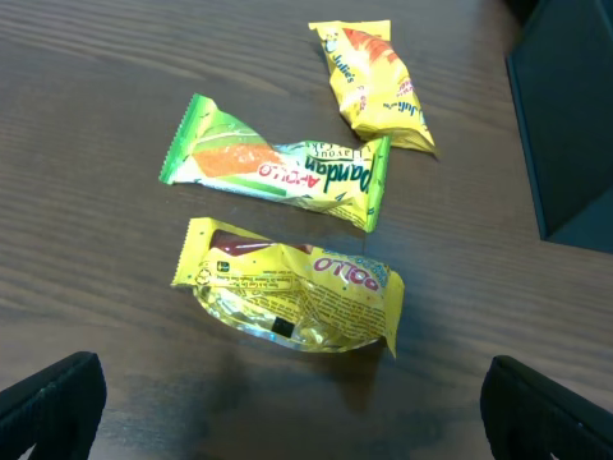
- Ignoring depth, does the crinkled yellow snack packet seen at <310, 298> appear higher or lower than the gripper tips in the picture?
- higher
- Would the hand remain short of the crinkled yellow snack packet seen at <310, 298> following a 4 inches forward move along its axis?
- no
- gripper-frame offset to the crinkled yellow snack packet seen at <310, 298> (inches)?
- right 0.4 inches / down 1.4 inches / forward 3.2 inches
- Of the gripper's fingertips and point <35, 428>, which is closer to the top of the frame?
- the gripper's fingertips
